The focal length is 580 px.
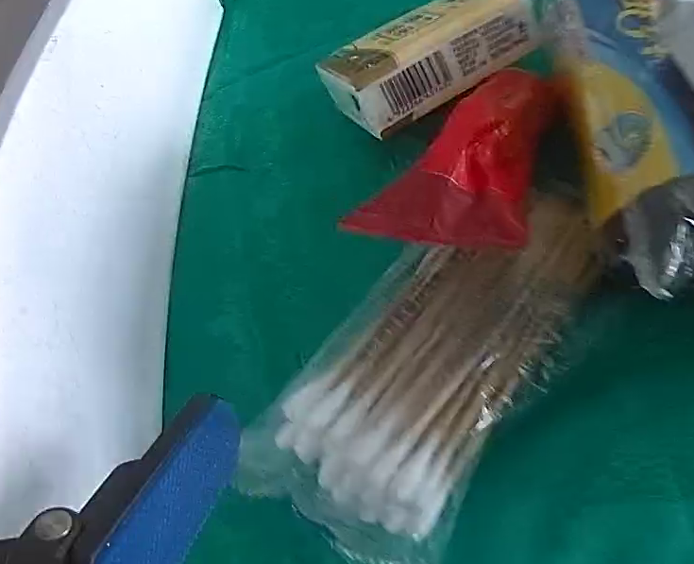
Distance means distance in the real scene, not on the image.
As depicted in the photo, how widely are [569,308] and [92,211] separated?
0.158m

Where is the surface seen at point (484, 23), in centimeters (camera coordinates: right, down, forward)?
(4.7, -9.3, 19.0)

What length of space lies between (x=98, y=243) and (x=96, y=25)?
3.10 inches

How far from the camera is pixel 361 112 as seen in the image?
0.204 metres

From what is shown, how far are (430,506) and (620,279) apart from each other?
96mm

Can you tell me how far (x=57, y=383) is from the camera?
6.02 inches

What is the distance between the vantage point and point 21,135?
5.81 inches

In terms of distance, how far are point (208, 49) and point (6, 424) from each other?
221mm

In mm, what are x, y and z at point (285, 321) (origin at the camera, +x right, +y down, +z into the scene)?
(-22, 14, 208)

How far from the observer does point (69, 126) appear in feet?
0.560

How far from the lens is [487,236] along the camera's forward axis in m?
0.145

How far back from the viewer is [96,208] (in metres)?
0.185

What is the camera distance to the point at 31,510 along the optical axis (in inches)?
5.07

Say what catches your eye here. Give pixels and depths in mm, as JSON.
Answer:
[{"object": "white box", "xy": [30, 243], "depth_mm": 150}, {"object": "small cardboard carton", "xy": [427, 53], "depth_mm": 192}, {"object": "red pouch", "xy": [473, 168], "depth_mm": 144}, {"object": "yellow-and-blue pack", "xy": [616, 74], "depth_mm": 141}]

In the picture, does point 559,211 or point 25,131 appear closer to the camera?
point 25,131

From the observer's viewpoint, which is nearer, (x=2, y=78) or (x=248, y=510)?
(x=248, y=510)

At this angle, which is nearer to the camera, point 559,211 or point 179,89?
point 559,211

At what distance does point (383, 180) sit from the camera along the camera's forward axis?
0.221m
